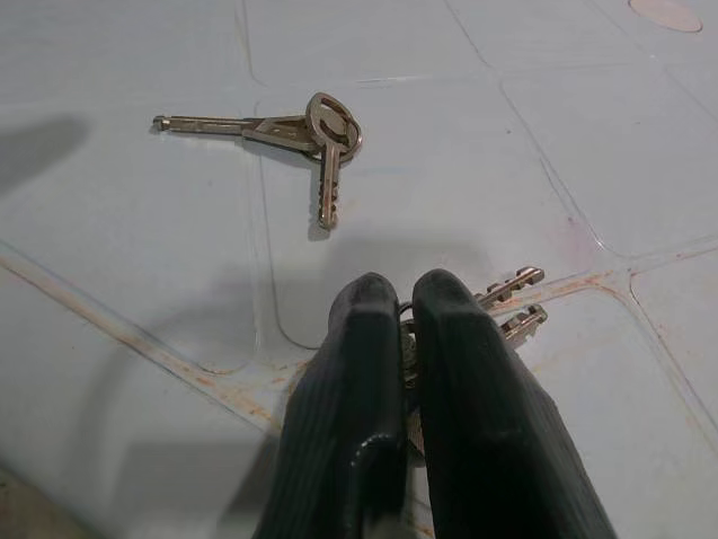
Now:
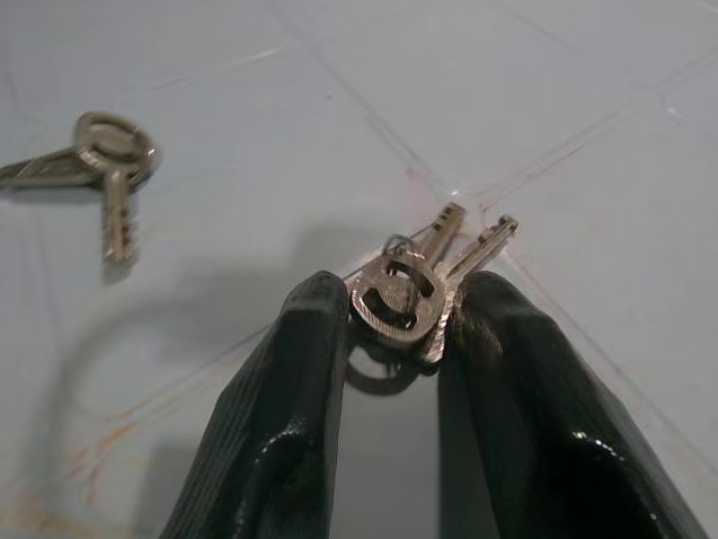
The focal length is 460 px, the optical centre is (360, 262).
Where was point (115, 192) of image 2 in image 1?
[331, 165]
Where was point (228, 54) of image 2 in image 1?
[424, 67]
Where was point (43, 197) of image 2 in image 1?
[268, 152]
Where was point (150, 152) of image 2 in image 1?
[360, 139]
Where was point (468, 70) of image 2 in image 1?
[637, 140]
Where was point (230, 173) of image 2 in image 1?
[417, 175]
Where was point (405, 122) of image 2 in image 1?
[572, 173]
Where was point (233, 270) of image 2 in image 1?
[412, 259]
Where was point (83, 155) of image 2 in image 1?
[314, 127]
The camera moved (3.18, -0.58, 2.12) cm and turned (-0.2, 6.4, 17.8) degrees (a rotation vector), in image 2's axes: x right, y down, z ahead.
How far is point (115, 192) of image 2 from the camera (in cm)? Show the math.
Match in image 1: (331, 165)
Lens distortion: small
With the camera's turn undone = (331, 165) rotated by (0.2, -6.4, -17.8) degrees = (250, 183)
Shift in x = 250 - 115 = 135 px
Pixels from centre = 250 - 360 = -110 px
Depth = (focal length × move right - pixels from centre × move ahead) / shift = (460 × 3.18 - (-110) × 2.12) / 135 = (1462.8 - (-233.2)) / 135 = 1696 / 135 = 12.6 cm
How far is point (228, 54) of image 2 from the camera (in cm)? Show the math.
Match in image 1: (424, 67)
Lens distortion: small
With the camera's turn undone = (424, 67) rotated by (0.2, -6.4, -17.8) degrees = (310, 63)
Shift in x = 310 - 228 = 82 px
Pixels from centre = 310 - 360 = -50 px
Depth = (focal length × move right - pixels from centre × move ahead) / shift = (460 × 3.18 - (-50) × 2.12) / 82 = (1462.8 - (-106)) / 82 = 1568.8 / 82 = 19.1 cm
